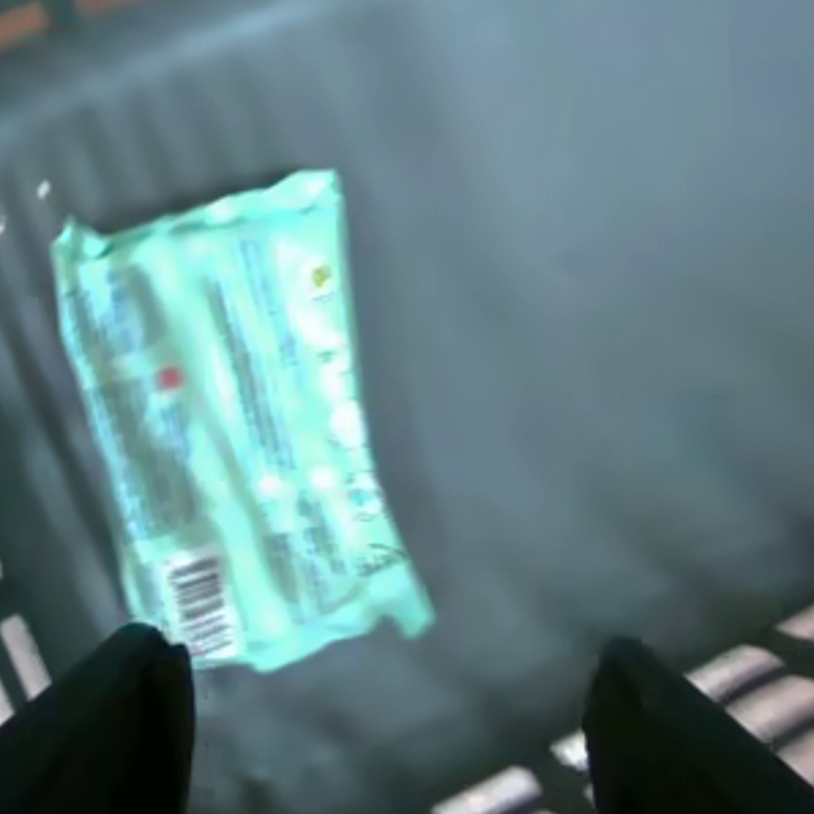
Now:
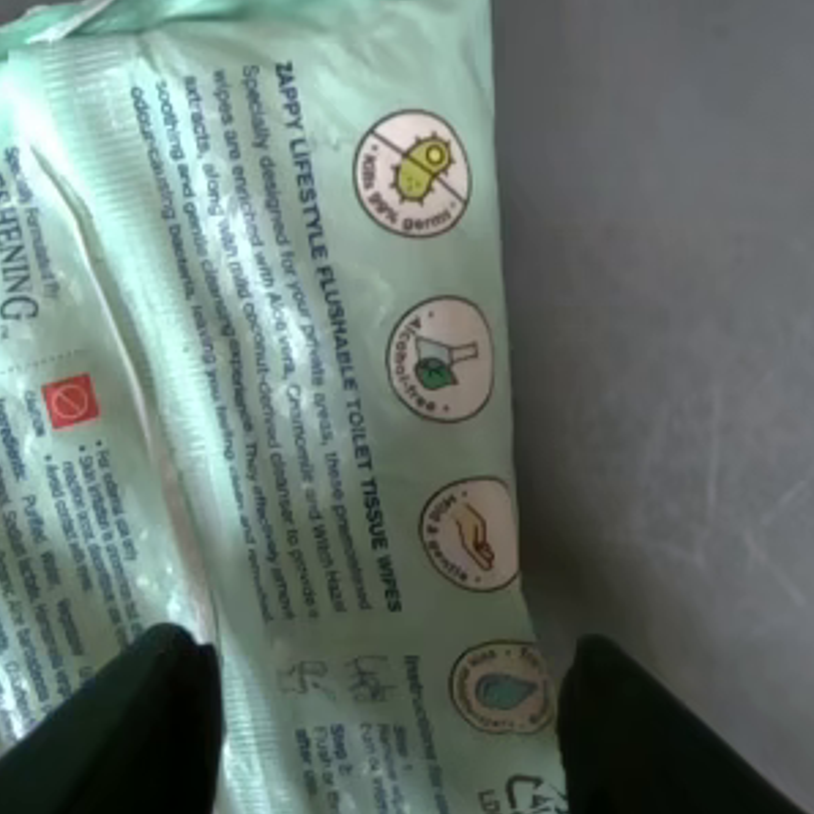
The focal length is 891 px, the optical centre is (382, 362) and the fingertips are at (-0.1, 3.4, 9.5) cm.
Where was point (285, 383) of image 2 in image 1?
[265, 368]
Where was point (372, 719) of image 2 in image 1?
[304, 523]
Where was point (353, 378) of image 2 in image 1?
[293, 361]
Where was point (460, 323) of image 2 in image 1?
[336, 337]
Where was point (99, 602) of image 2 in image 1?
[179, 474]
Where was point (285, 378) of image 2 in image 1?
[264, 365]
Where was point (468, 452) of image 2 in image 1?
[341, 390]
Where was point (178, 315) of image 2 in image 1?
[218, 342]
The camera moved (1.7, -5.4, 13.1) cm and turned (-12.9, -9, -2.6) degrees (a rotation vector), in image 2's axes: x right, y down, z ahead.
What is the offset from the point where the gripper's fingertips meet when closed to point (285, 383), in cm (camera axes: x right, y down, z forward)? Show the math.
Match in image 1: (265, 368)
Lens distortion: small
Without the rotation = (265, 368) rotated by (12.9, 9, 2.6) degrees = (410, 162)
Shift in y = 162 − 383 = -221 px
Pixels from centre = 162 − 362 = -200 px
Depth = (focal length × move down − pixels from centre × move ahead) / shift = (891 × (-5.4) − (-200) × 13.1) / (-221) = (-4811.4 − (-2620)) / (-221) = -2191.4 / (-221) = 9.9 cm
Right of the camera = (x − centre x) × depth / focal length = (285 − 382) × 9.9 / 891 = -1.1 cm
Down from the camera = (y − centre y) × depth / focal length = (383 − 362) × 9.9 / 891 = 0.2 cm
Offset = (right, down, depth) − fingertips = (-1.1, 0.2, 9.9) − (-0.1, 3.4, 9.5) = (-1.0, -3.2, 0.4) cm
Between the fingers? no
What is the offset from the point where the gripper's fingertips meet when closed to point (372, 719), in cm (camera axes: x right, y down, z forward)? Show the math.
Match in image 1: (304, 523)
Lens distortion: small
Without the rotation = (304, 523) rotated by (12.9, 9, 2.6) degrees = (442, 320)
Shift in y = 320 − 719 = -399 px
Pixels from centre = 320 − 362 = -42 px
Depth = (focal length × move down − pixels from centre × move ahead) / shift = (891 × (-5.4) − (-42) × 13.1) / (-399) = (-4811.4 − (-550.2)) / (-399) = -4261.2 / (-399) = 10.7 cm
Right of the camera = (x − centre x) × depth / focal length = (372 − 382) × 10.7 / 891 = -0.1 cm
Down from the camera = (y − centre y) × depth / focal length = (719 − 362) × 10.7 / 891 = 4.3 cm
Offset = (right, down, depth) − fingertips = (-0.1, 4.3, 10.7) − (-0.1, 3.4, 9.5) = (0.0, 0.9, 1.2) cm
Between the fingers? maybe
